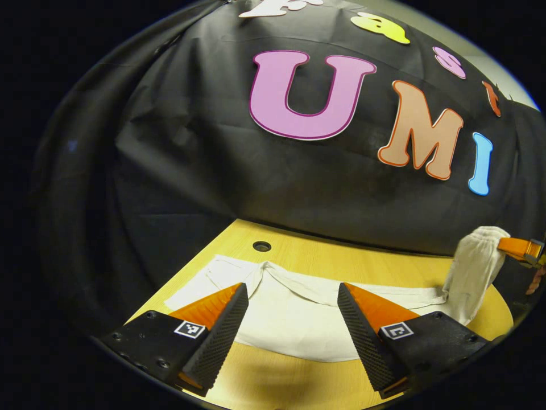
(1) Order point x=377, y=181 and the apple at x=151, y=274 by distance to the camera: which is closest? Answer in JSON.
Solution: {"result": null}
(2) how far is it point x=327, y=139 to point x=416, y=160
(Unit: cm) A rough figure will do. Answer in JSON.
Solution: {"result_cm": 27}
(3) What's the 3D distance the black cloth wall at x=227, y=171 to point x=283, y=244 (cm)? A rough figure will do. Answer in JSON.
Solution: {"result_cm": 30}
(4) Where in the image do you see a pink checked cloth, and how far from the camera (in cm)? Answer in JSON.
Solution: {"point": null, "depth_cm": null}
